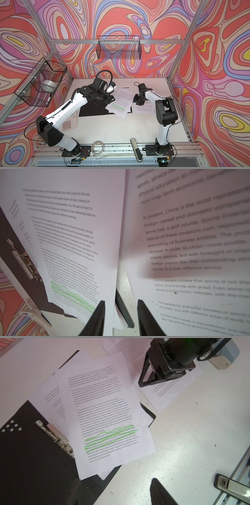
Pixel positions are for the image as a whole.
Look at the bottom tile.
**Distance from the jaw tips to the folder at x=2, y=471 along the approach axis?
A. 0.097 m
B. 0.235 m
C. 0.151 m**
C.

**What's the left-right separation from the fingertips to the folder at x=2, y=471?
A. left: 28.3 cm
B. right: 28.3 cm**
A.

